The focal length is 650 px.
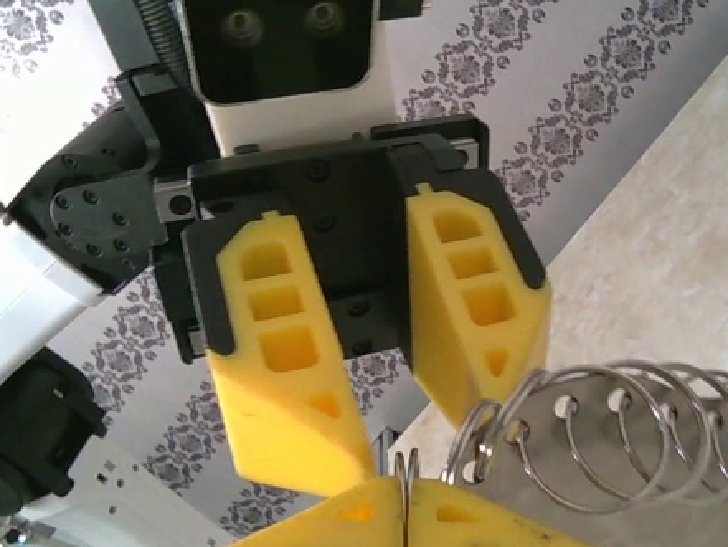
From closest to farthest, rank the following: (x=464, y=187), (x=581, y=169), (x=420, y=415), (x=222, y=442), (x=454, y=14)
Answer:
(x=464, y=187), (x=454, y=14), (x=581, y=169), (x=420, y=415), (x=222, y=442)

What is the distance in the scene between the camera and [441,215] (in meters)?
0.158

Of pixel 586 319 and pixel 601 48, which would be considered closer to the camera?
pixel 586 319

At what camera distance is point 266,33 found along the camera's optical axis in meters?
0.145

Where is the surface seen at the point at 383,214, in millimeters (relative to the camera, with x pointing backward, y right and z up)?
(-182, 6, 17)

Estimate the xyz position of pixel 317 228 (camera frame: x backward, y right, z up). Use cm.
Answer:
(-18.0, -1.2, 1.2)

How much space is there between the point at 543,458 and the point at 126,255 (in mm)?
207

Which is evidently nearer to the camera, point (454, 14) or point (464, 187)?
point (464, 187)

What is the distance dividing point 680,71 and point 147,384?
0.746 m

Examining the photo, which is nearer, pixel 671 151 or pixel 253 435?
pixel 253 435

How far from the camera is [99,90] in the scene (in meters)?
0.711

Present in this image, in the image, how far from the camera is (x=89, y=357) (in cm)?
84.0

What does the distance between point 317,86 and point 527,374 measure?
0.286 ft

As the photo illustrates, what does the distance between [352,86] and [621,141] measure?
64.1 centimetres

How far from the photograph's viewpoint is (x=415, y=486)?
0.284 feet

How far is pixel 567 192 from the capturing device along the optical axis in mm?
750

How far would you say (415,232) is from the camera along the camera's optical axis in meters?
0.157

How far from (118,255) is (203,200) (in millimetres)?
130

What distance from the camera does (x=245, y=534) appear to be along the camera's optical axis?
0.951 m

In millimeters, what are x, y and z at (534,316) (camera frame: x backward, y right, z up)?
(-139, 37, -9)

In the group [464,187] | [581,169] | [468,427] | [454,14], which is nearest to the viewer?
[468,427]

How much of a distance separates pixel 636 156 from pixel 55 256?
0.642 metres

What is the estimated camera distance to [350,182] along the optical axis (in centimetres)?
17.5
